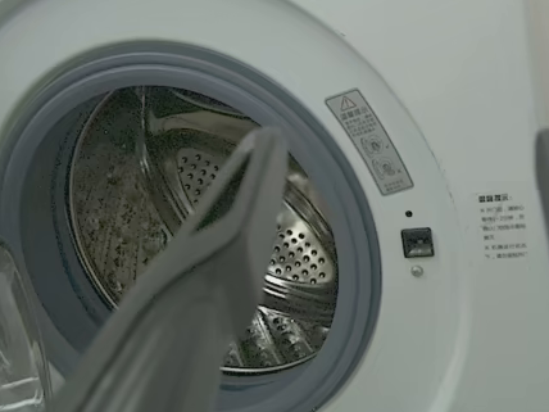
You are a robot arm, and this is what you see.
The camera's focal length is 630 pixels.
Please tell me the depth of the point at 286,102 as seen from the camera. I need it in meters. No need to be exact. 0.47
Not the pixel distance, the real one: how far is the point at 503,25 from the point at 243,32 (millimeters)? 186
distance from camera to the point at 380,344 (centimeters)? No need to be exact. 51
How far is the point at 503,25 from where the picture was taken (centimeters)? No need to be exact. 37
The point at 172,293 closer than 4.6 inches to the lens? yes
